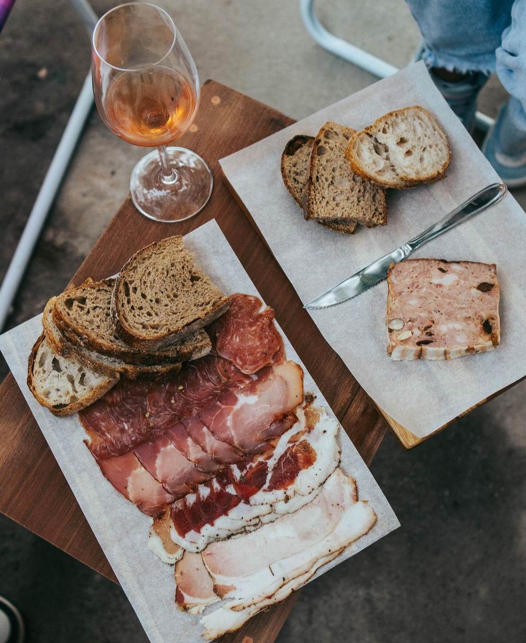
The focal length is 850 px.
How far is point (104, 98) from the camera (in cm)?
70.8
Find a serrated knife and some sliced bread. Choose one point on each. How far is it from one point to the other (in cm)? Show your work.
Serrated knife: pixel (407, 248), depth ~ 81.0 cm
Sliced bread: pixel (102, 334), depth ~ 76.2 cm
Offset across the image ~ 29.3 cm
Depth offset = 81.0 - 76.2 = 4.8 cm
Straight-line distance = sqrt(offset across the image**2 + depth offset**2) = sqrt(29.3**2 + 4.8**2) = 29.7 cm
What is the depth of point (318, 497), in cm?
78.2
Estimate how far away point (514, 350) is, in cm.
78.8
